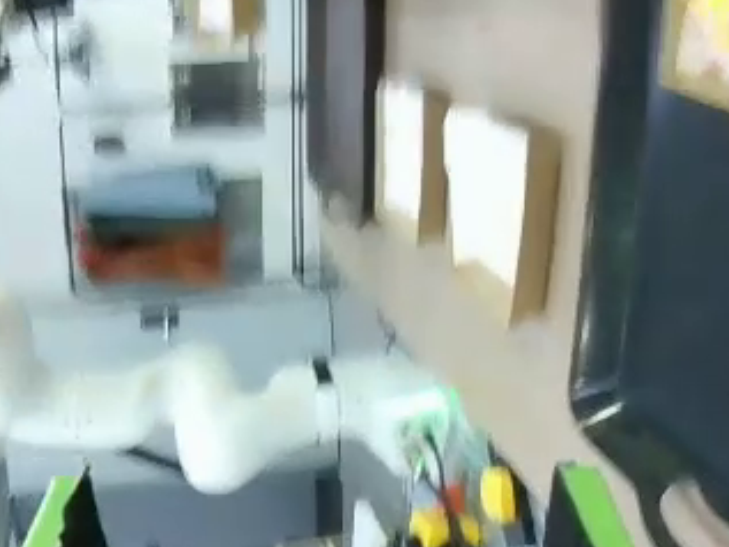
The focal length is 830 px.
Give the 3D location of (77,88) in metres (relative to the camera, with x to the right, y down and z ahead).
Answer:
(-1.551, -1.005, 4.235)

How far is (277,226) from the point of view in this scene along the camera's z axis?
4837mm

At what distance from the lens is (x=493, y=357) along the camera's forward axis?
2.351 ft

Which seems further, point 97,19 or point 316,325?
point 316,325

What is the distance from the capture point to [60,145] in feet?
14.080

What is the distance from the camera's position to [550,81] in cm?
57.9

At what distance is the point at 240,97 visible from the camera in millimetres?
4568

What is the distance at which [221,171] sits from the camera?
182.95 inches

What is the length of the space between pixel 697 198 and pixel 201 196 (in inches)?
170.66

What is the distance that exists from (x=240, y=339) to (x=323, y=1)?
13.101ft

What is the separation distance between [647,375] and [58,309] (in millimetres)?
4460

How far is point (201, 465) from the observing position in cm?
109.0

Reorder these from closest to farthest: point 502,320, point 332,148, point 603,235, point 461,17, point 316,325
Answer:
point 603,235
point 502,320
point 461,17
point 332,148
point 316,325

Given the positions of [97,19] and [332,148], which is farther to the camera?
[97,19]

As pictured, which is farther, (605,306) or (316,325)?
(316,325)

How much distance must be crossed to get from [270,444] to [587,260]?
73.7 cm

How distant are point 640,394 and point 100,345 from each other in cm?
450.6

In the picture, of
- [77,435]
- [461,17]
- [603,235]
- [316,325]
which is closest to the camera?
[603,235]

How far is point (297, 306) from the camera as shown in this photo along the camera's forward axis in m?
4.999

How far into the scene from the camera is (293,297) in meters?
4.974

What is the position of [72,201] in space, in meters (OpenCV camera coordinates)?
(-1.613, -0.399, 4.386)

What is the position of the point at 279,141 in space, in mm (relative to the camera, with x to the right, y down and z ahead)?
(-486, -761, 4713)

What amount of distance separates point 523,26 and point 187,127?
410.9 centimetres
